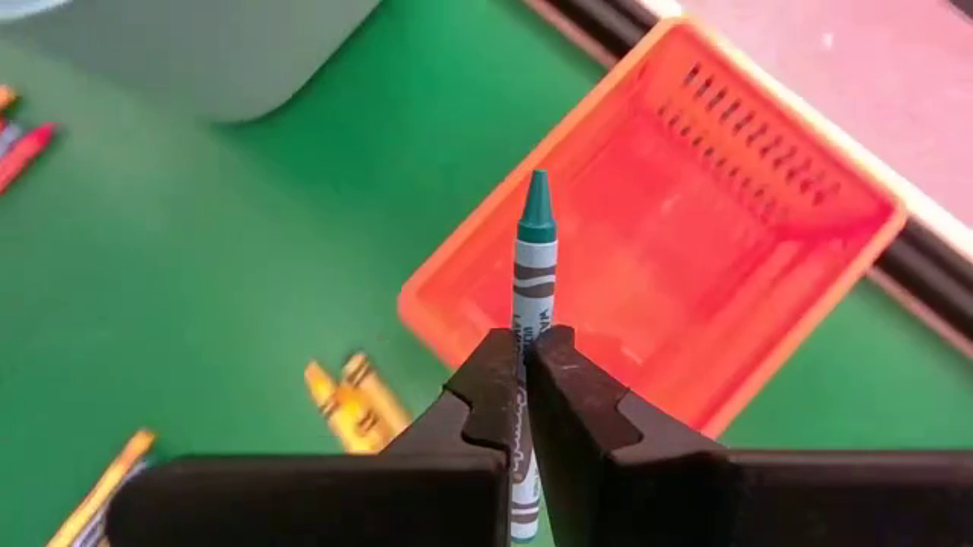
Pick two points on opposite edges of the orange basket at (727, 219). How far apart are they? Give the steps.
Actual size ≈ 11.2 cm
Opposite edges: (537, 149), (779, 366)
Apparent size = √((779 - 537)² + (366 - 149)²) = 325 px
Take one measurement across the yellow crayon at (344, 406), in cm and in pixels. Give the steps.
Actual size ≈ 1.9 cm
Opposite edges: (327, 421), (359, 394)
Apparent size = √((359 - 327)² + (421 - 394)²) = 42 px
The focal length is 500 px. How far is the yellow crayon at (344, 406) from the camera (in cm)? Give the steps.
Distance = focal length · actual size / apparent size = 500 · 1.9 / 42 = 22.6 cm
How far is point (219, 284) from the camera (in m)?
0.235
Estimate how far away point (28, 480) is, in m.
0.228
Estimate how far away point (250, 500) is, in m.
0.034
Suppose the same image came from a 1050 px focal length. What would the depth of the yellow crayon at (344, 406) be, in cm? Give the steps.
Distance = focal length · actual size / apparent size = 1050 · 1.9 / 42 = 47.5 cm
